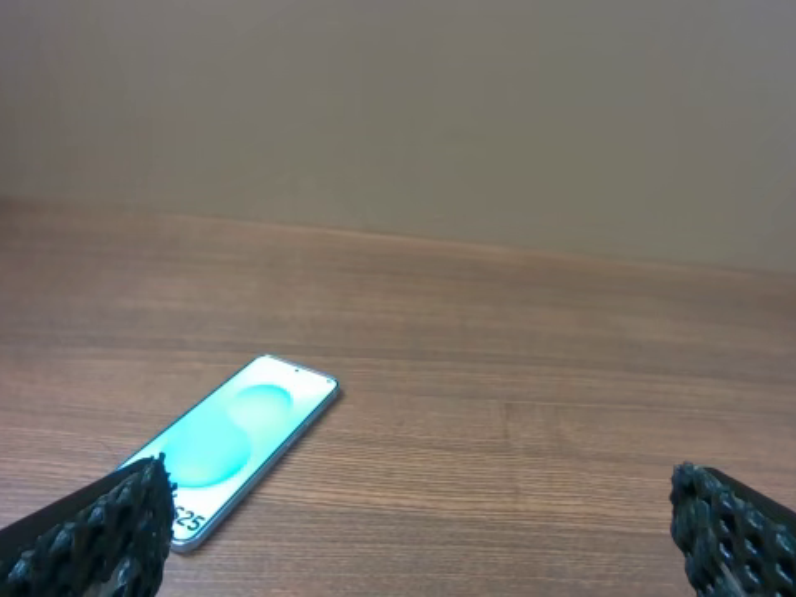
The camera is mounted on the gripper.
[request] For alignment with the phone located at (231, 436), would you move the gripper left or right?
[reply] left
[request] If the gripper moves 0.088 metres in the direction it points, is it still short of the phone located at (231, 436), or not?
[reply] yes
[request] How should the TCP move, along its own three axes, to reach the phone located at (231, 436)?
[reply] 0.120 metres left, then 0.142 metres down, then 0.181 metres forward
